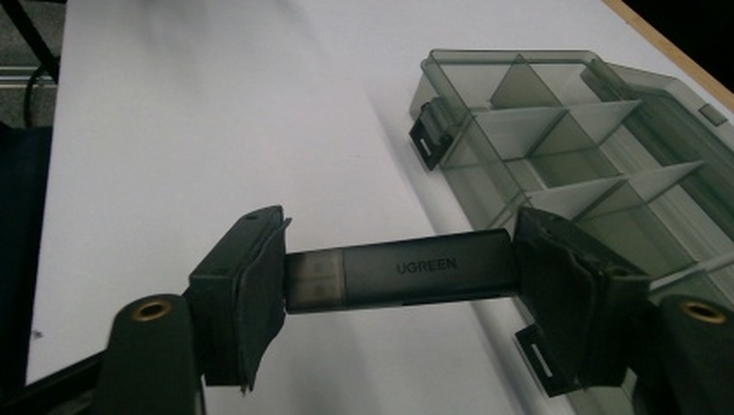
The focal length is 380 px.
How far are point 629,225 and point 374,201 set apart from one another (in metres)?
0.12

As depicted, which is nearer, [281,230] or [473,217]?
[281,230]

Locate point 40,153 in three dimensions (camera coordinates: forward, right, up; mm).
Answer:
(243, -212, 35)

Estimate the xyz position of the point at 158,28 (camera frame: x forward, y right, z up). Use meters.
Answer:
(0.225, -0.125, 0.108)

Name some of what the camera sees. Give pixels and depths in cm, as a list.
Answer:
- dark grey USB stick (407, 268): 8.6 cm

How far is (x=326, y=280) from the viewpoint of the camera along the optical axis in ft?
0.28

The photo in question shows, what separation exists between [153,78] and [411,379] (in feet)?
0.65

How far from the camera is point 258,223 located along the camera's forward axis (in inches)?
3.27

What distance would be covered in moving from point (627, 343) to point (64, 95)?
0.24 m

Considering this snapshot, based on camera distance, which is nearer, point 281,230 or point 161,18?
point 281,230

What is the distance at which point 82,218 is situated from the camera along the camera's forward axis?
0.494 feet

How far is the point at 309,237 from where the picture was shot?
0.17m

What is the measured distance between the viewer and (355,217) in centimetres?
18.2

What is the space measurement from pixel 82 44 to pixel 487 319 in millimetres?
254

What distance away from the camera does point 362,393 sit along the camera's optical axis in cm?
13.8

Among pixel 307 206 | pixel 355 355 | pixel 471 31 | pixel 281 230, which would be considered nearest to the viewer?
pixel 281 230

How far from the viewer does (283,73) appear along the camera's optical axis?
229mm

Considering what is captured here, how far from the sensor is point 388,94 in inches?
9.48
